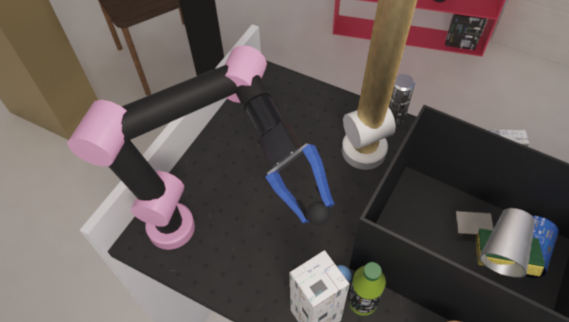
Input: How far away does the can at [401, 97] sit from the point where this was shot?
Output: The camera is 1.169 meters from the can at [401, 97].
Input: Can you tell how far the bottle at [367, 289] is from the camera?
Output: That's 0.894 meters.
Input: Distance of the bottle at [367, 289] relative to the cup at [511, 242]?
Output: It's about 0.267 meters.
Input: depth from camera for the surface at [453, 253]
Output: 1.057 meters or so.
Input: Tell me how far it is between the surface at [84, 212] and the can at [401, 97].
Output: I get 1.547 meters.
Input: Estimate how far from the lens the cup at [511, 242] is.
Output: It's roughly 0.873 meters from the lens.
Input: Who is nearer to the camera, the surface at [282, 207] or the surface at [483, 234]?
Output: The surface at [483, 234] is nearer.
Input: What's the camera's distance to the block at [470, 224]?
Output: The block at [470, 224] sits about 1.055 meters away.
